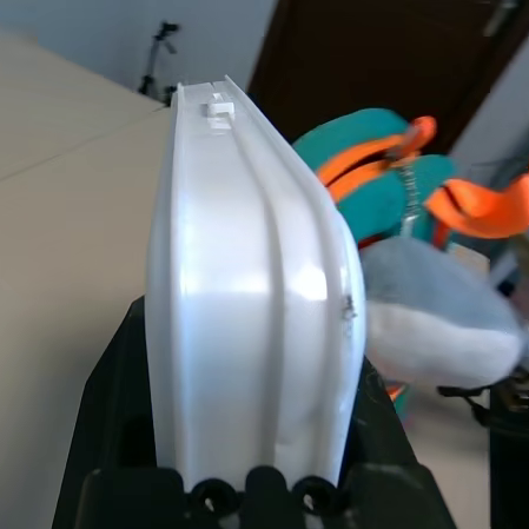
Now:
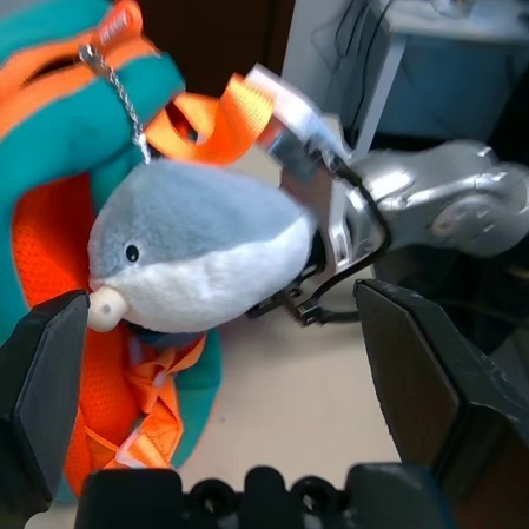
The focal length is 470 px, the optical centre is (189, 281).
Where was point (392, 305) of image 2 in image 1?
on the gripper
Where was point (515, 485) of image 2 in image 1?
on the gripper
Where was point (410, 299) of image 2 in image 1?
on the gripper
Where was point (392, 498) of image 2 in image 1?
on the gripper
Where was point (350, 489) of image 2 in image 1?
on the gripper
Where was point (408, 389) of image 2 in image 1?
on the gripper
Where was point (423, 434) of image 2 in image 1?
on the gripper
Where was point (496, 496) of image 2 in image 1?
on the gripper
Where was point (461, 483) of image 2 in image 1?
on the gripper
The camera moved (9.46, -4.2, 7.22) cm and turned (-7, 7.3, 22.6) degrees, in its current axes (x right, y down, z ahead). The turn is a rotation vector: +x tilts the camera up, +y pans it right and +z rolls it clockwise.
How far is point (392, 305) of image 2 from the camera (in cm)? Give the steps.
Match in image 1: it moves with the camera, so can't triangulate
Depth by eye ≈ 10.4 cm
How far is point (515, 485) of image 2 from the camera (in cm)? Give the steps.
Match in image 1: it moves with the camera, so can't triangulate
Depth by eye ≈ 7.0 cm
